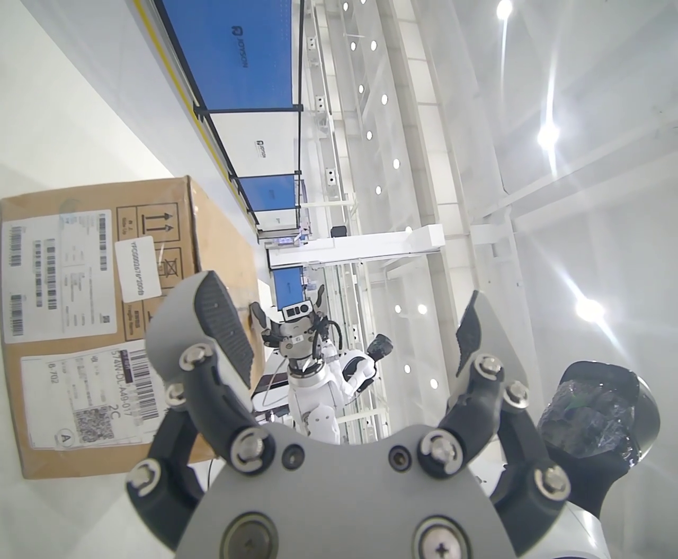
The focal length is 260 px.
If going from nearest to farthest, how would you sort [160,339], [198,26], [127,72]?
[160,339] → [127,72] → [198,26]

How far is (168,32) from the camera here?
1803 mm

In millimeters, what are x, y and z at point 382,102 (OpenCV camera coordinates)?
(1067, -5356, 7499)

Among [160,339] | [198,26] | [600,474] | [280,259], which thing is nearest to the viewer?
[160,339]

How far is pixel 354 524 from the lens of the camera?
50 millimetres

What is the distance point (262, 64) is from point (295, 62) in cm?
29.3

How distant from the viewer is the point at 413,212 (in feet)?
25.329

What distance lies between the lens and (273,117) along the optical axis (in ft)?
9.365

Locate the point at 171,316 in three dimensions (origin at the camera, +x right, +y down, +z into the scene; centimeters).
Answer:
(-5.2, 1.1, 7.3)

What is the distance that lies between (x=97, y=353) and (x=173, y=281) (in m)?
0.079

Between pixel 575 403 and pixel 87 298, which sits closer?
pixel 87 298

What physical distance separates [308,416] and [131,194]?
43.1 centimetres

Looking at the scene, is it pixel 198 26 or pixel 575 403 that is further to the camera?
pixel 198 26

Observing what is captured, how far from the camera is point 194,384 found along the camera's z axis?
66 mm

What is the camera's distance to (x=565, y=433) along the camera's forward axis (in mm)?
429

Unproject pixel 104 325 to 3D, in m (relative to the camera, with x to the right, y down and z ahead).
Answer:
(-0.188, 0.036, 0.187)

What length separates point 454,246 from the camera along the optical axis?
7309 mm

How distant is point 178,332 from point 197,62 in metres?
3.051

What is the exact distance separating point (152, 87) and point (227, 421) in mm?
2547

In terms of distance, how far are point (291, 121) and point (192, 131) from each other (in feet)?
3.624

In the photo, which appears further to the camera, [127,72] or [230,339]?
[127,72]

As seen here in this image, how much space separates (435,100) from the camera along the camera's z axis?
6.965 metres

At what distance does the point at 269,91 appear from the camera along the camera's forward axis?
2503 mm
